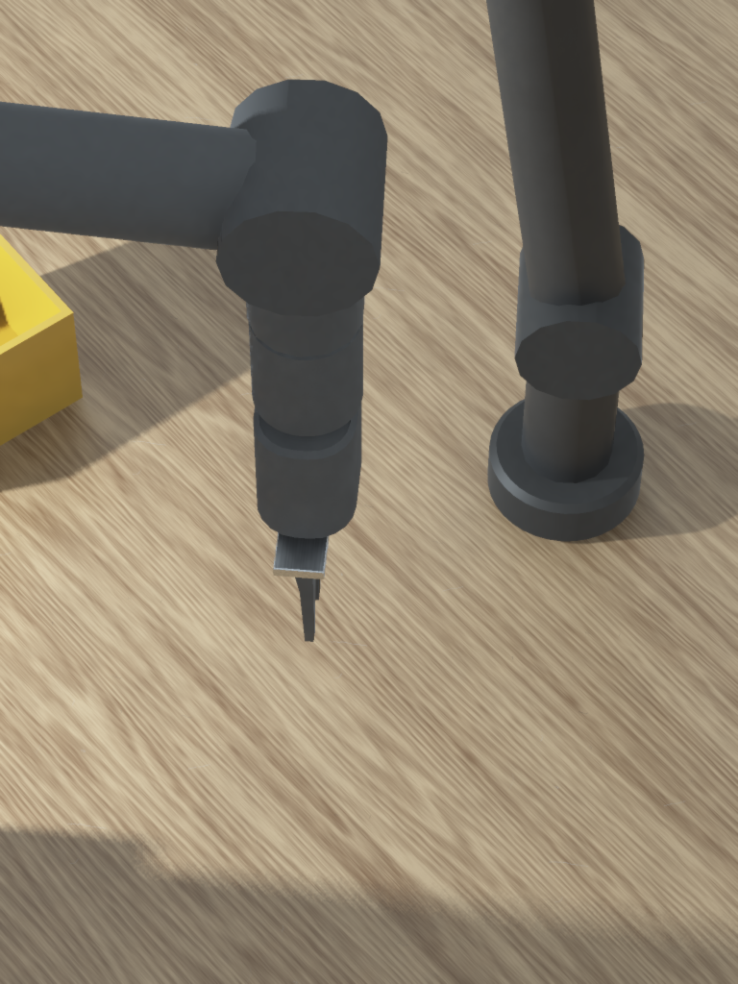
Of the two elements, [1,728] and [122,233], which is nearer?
[122,233]

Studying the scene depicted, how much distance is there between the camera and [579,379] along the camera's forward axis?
1.688 metres

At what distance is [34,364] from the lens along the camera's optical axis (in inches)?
71.15

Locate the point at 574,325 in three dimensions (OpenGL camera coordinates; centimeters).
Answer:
(10.8, 8.8, -165.2)

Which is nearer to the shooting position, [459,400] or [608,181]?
[608,181]

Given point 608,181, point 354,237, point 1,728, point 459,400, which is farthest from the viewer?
point 459,400

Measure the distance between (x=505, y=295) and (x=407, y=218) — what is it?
0.086 metres

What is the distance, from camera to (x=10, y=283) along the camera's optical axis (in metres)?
1.848

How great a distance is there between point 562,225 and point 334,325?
0.378 meters

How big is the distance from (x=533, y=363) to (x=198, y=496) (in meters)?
0.244

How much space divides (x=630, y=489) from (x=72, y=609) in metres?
0.325

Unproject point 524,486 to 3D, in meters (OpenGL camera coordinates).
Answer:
(0.088, 0.003, -1.781)

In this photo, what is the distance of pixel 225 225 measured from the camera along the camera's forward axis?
1.191 meters

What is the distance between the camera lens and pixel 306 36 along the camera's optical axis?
6.688 ft

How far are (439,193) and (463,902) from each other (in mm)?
501

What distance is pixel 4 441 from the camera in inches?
72.44

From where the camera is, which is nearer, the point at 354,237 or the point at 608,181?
the point at 354,237

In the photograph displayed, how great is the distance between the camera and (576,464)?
1.769 metres

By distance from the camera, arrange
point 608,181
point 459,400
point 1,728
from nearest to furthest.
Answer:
point 608,181 → point 1,728 → point 459,400

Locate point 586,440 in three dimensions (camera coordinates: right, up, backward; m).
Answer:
(0.122, 0.029, -1.753)

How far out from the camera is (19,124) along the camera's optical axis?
1195 mm

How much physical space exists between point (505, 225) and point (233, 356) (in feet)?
0.645

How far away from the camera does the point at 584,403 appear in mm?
1723
